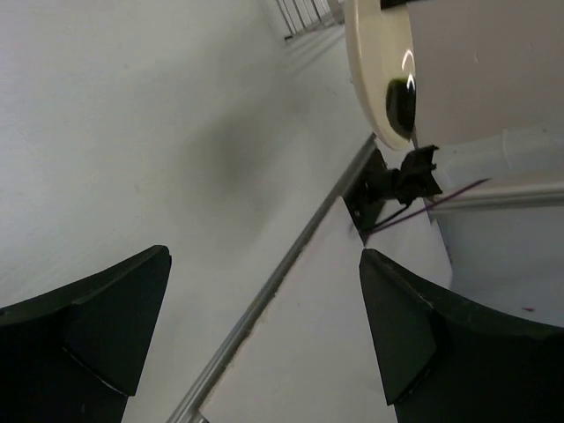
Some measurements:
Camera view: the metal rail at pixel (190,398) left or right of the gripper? My answer: left.
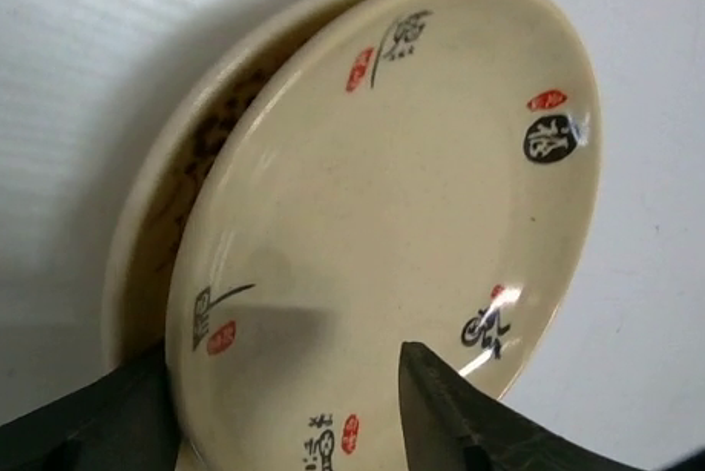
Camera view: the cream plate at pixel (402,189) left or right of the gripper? My answer: right.
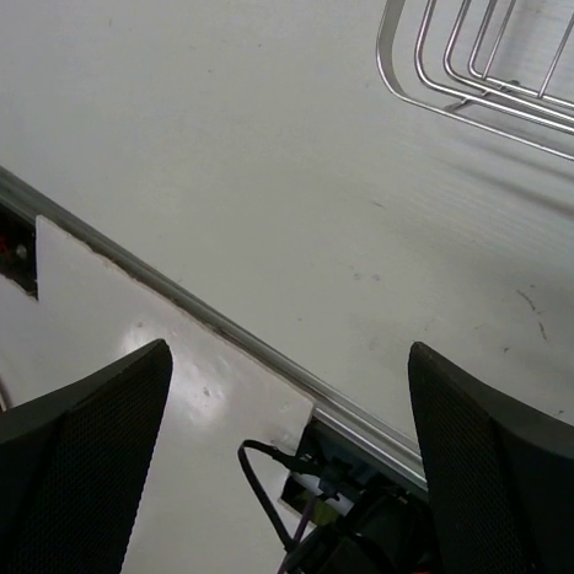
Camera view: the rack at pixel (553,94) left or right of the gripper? My answer: right.
